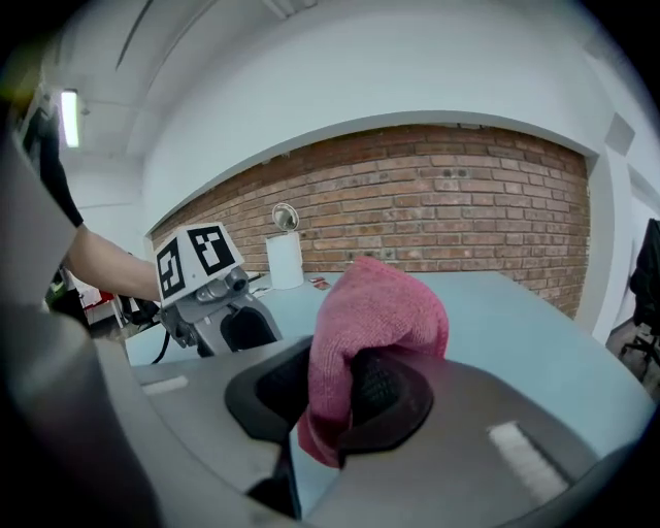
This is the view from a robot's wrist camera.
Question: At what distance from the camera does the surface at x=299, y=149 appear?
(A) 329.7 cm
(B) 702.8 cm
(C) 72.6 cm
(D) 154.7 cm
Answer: C

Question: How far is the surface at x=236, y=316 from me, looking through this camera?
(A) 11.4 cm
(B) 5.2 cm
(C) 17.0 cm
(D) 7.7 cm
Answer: C

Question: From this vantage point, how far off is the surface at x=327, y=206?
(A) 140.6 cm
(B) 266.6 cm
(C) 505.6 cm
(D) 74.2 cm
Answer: D

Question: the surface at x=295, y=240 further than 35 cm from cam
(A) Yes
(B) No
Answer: A

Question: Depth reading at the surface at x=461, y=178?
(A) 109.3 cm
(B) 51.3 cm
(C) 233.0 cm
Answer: B

